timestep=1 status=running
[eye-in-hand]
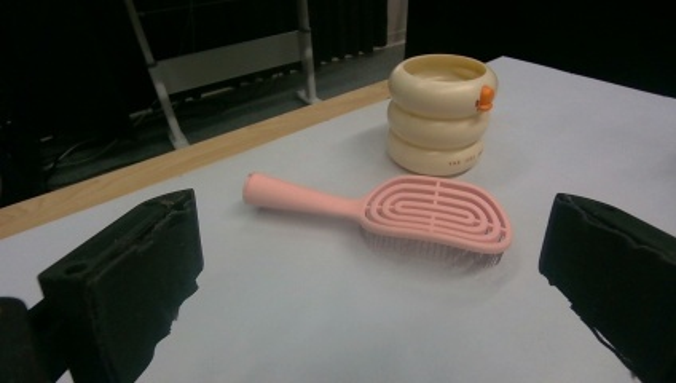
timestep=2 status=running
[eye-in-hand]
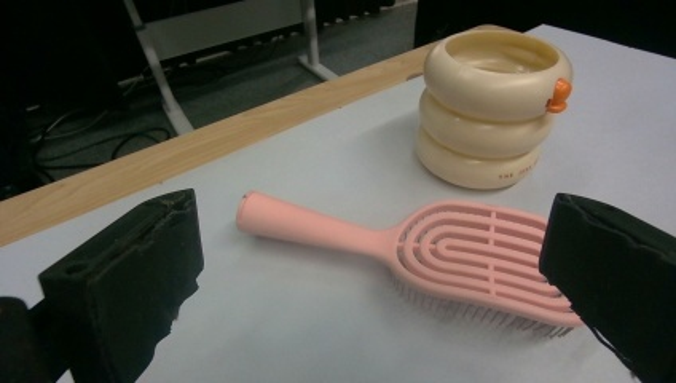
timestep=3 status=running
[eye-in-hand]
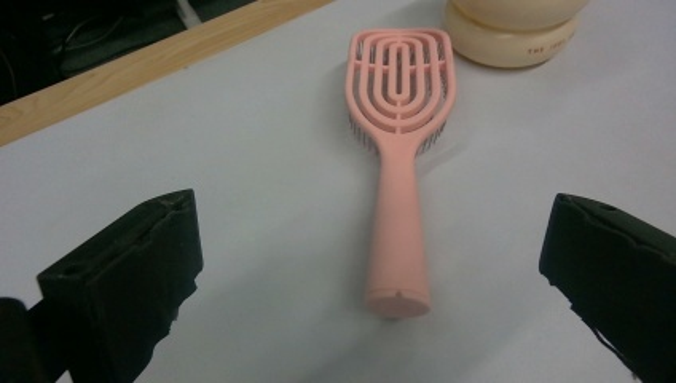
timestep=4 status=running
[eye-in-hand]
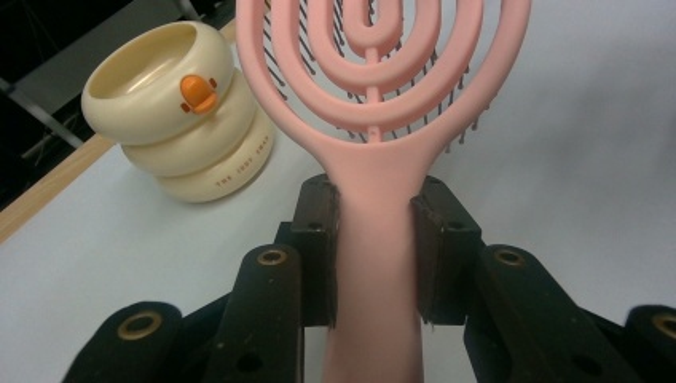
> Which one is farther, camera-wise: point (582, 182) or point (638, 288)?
point (582, 182)
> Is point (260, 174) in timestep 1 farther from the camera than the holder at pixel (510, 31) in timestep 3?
yes
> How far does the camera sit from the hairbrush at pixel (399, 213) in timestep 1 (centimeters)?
27.4
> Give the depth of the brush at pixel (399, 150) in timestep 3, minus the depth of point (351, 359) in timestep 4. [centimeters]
13.3
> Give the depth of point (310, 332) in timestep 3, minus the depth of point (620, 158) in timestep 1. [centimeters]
-19.1
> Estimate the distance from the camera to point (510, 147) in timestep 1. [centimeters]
39.8
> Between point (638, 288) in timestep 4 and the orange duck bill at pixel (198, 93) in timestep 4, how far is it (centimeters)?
24.6
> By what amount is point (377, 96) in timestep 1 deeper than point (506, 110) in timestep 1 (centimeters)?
9.9
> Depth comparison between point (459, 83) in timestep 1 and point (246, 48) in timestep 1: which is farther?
point (246, 48) in timestep 1
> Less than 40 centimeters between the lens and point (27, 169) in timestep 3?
yes
